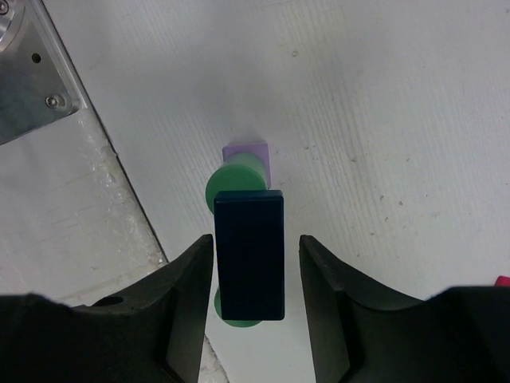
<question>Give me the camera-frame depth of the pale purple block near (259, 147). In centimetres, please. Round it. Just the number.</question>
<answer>22</answer>
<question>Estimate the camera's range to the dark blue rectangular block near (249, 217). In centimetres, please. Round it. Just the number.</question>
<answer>13</answer>
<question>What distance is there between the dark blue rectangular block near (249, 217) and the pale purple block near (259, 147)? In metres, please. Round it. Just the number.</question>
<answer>0.09</answer>
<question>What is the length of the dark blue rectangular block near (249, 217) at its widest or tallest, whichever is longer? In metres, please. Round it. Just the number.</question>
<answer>0.06</answer>
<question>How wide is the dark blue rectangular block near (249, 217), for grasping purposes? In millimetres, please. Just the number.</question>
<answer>29</answer>
